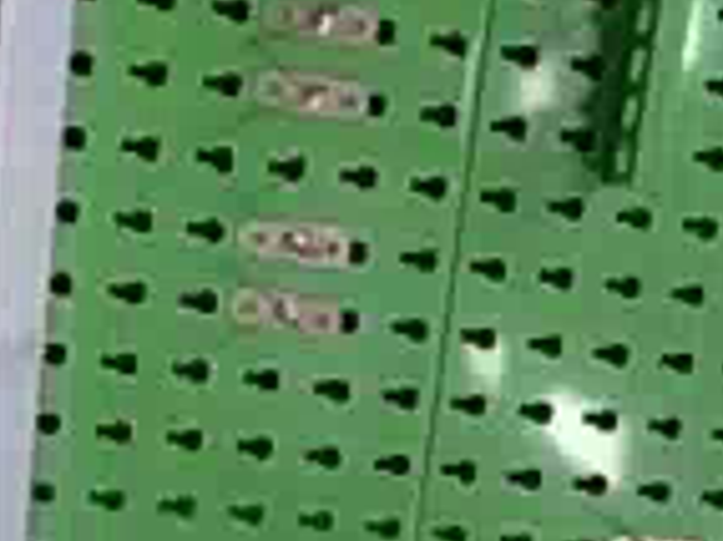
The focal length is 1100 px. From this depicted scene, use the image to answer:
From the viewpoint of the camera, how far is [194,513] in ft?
2.561

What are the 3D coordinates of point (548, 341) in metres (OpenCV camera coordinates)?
(0.136, 0.052, 0.790)

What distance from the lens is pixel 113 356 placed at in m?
0.776

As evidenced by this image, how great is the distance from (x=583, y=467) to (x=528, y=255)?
0.163 m

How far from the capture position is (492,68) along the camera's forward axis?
2.490 feet

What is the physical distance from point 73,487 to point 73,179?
0.706ft

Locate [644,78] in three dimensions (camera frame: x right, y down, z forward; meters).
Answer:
(0.187, -0.126, 0.725)

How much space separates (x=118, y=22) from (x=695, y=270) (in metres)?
0.432

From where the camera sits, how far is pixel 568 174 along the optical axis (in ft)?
2.518

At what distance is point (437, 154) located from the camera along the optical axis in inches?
29.95

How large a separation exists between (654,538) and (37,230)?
49.0cm

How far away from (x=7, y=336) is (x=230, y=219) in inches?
7.03

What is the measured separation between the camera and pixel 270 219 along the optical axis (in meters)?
0.759

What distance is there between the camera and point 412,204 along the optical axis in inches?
30.04

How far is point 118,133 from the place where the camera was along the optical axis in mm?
750

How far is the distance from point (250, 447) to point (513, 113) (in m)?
0.302

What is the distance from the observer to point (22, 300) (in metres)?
0.678

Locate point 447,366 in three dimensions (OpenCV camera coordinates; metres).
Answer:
(0.062, 0.069, 0.777)
